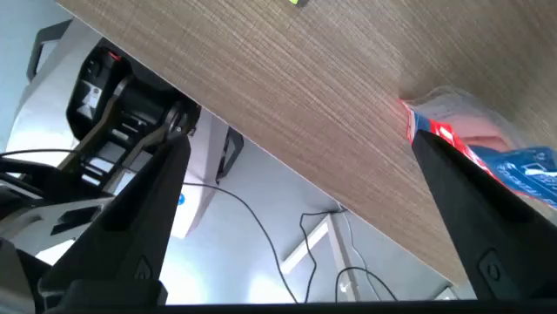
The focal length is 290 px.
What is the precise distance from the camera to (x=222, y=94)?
0.250m

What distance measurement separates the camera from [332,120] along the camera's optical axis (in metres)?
0.259

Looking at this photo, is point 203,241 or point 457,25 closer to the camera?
point 457,25

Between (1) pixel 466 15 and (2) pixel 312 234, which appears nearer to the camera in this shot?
(1) pixel 466 15

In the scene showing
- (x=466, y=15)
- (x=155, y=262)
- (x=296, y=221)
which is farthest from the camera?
(x=296, y=221)

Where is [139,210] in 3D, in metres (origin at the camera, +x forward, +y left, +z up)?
(0.083, 0.040, -0.016)

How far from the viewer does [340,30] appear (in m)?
0.232

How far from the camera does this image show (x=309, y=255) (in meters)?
1.309

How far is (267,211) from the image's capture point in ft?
4.012

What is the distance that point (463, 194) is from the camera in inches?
3.51

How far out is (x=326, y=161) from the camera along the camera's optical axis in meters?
0.274

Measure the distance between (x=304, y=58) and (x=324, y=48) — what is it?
0.018 metres

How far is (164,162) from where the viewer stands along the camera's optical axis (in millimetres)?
103

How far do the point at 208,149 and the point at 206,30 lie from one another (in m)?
0.695

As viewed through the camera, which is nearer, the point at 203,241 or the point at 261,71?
the point at 261,71

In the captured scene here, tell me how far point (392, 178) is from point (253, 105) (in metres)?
0.152

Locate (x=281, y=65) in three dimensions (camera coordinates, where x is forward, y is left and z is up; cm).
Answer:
(24.2, -0.3, 7.6)

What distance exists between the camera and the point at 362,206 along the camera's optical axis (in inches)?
11.52

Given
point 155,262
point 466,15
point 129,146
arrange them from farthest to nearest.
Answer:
point 129,146, point 466,15, point 155,262

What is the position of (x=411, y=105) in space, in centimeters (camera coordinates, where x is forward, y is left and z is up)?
(24.1, -11.3, 4.2)

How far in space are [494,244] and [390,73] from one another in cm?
19.7

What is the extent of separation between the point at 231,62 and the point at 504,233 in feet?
0.714

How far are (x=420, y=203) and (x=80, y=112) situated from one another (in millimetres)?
895
